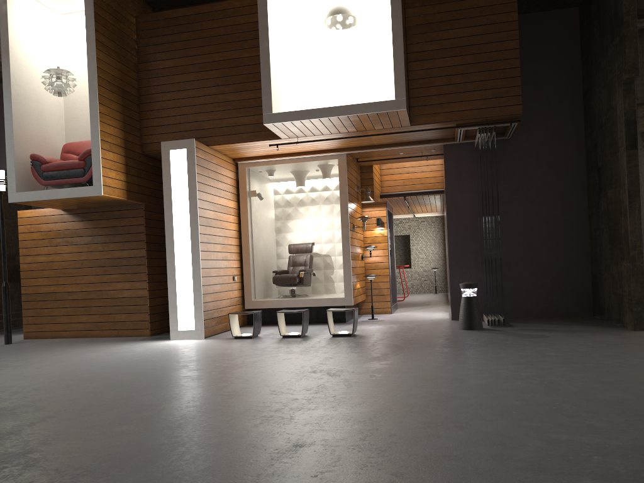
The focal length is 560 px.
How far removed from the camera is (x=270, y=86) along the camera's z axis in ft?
25.6

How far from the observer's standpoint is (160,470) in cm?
286

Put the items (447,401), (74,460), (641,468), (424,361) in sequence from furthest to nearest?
(424,361) → (447,401) → (74,460) → (641,468)

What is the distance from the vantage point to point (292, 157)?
9.91 metres

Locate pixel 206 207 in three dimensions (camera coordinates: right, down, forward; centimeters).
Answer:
(-184, -99, 887)

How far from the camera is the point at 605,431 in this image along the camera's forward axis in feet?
10.3

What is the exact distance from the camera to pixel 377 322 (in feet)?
32.0

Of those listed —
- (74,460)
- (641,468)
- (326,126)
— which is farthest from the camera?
(326,126)

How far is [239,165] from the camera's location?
10.2m

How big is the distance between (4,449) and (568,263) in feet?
27.7

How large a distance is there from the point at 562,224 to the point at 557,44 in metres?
2.98

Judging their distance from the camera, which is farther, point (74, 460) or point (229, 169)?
point (229, 169)

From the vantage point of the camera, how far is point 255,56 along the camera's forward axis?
8.84m

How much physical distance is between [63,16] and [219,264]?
5090 millimetres

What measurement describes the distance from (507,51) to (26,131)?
7396mm

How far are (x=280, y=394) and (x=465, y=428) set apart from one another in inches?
65.7

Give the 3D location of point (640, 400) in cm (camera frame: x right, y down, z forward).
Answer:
(216, 89, 377)

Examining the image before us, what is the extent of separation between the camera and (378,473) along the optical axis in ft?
8.74

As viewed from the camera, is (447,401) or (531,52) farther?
(531,52)

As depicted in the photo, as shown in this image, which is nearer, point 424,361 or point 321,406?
point 321,406

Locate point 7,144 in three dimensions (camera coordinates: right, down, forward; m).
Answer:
(-4.79, -1.90, 8.48)

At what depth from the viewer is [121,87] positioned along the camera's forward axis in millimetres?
8759

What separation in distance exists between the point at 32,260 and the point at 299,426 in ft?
26.3
